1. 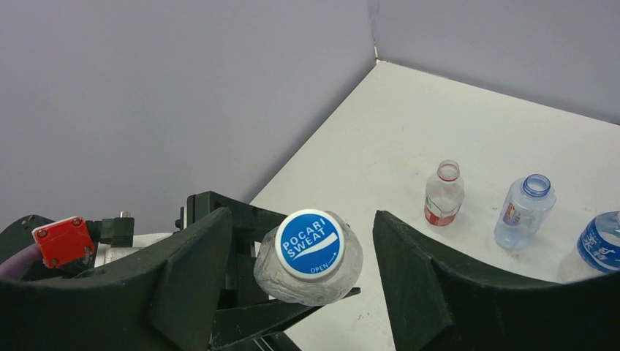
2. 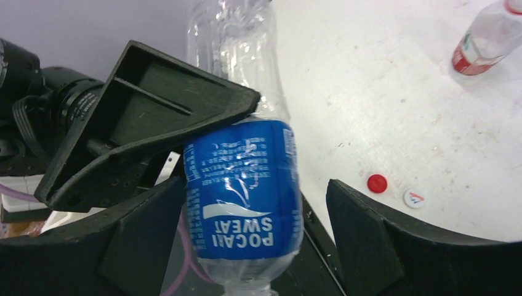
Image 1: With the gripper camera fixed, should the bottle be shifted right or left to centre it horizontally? Left
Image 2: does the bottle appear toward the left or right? Right
